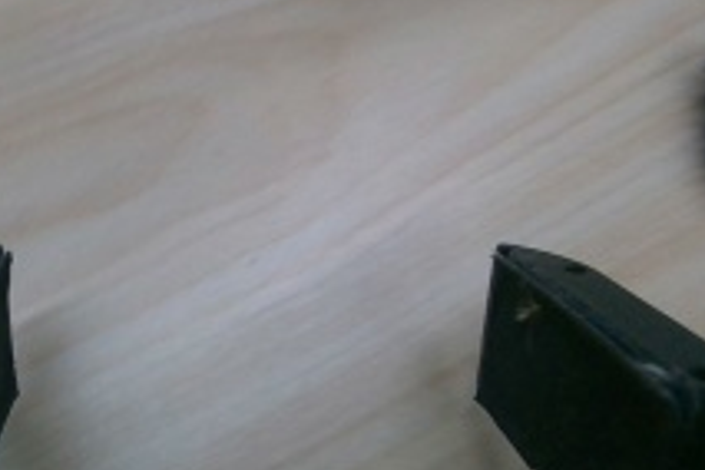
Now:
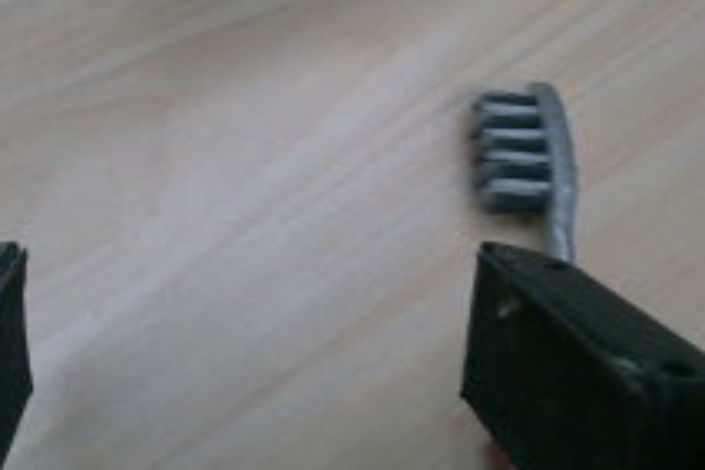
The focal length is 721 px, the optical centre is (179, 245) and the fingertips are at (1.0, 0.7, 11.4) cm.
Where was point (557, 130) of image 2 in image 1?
out of view
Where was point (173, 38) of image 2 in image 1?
out of view
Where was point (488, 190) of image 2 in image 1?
out of view
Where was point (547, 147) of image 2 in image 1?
out of view
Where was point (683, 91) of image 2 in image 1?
out of view
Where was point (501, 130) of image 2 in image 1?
out of view
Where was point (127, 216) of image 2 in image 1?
[292, 158]
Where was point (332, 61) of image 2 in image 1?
[534, 8]
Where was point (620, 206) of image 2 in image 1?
out of view
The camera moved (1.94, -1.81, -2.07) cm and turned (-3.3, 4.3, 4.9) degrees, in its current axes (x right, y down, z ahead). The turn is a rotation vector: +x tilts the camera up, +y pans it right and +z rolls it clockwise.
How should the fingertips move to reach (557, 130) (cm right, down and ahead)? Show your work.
Same point in image 1: out of view, so can't triangulate
Estimated depth ≈ 14.5 cm
Right of the camera = (x − centre x) × depth / focal length = (557 − 179) × 14.5 / 721 = 7.6 cm
Down from the camera = (y − centre y) × depth / focal length = (130 − 245) × 14.5 / 721 = -2.3 cm
Offset = (right, down, depth) − fingertips = (7.6, -2.3, 14.5) − (1.0, 0.7, 11.4) = (6.6, -3.0, 3.1) cm
Between the fingers? no
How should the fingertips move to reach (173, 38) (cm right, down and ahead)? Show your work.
Same point in image 1: out of view, so can't triangulate
Estimated depth ≈ 16.0 cm
Right of the camera = (x − centre x) × depth / focal length = (173 − 179) × 16.0 / 721 = -0.1 cm
Down from the camera = (y − centre y) × depth / focal length = (38 − 245) × 16.0 / 721 = -4.6 cm
Offset = (right, down, depth) − fingertips = (-0.1, -4.6, 16.0) − (1.0, 0.7, 11.4) = (-1.1, -5.3, 4.6) cm
Between the fingers? no
